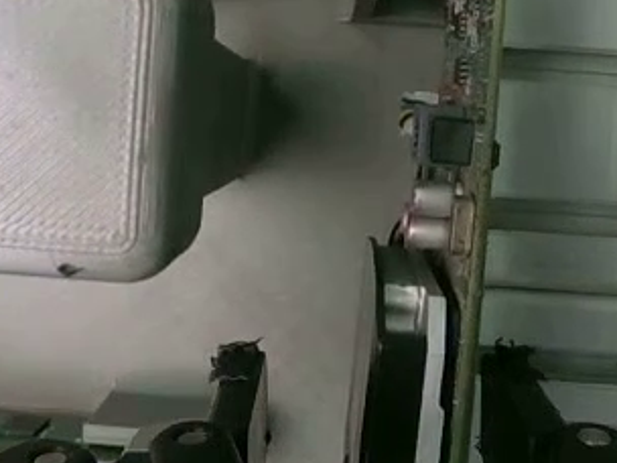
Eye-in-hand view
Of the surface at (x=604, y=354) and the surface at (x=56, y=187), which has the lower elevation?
the surface at (x=604, y=354)
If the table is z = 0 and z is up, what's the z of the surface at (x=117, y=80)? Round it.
14 centimeters
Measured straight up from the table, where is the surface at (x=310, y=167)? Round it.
0 centimeters
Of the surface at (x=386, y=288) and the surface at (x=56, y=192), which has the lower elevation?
the surface at (x=386, y=288)
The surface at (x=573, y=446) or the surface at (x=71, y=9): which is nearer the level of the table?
the surface at (x=573, y=446)
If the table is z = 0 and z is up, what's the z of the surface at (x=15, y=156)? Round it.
14 centimeters
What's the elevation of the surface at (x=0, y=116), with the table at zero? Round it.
14 centimeters
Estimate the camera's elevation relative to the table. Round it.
21 centimeters
